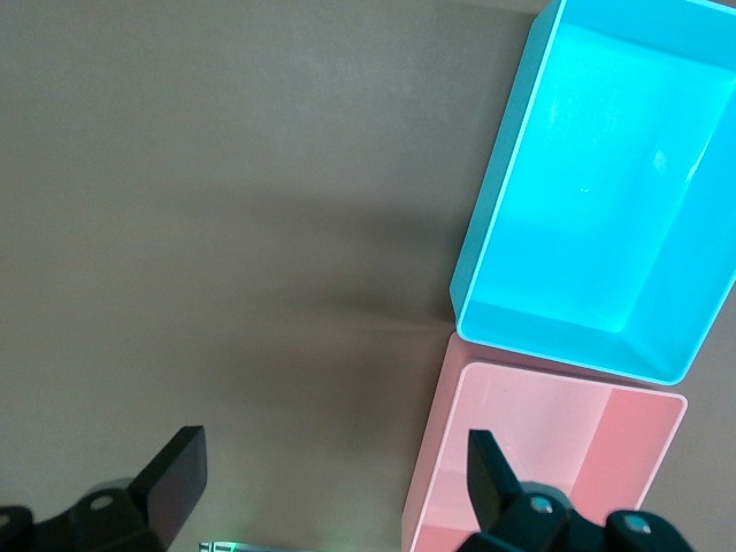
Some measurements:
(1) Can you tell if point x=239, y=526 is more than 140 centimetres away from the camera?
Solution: no
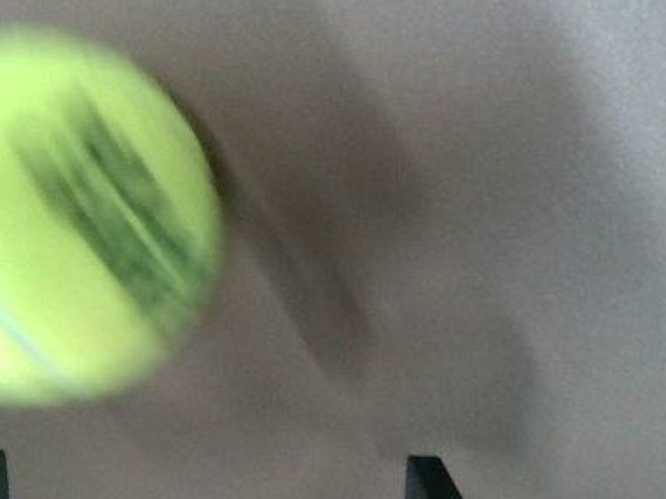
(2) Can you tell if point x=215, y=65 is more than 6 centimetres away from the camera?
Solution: yes
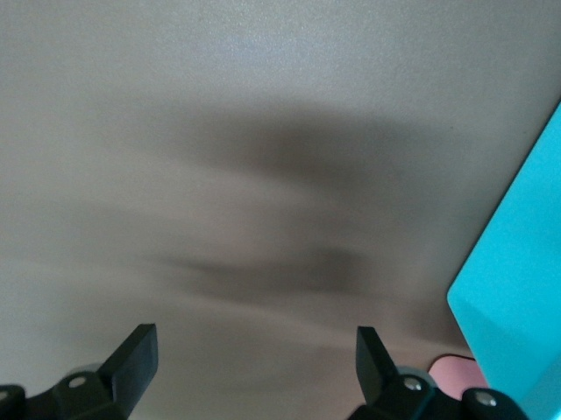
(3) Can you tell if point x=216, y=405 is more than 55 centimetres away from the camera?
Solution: no
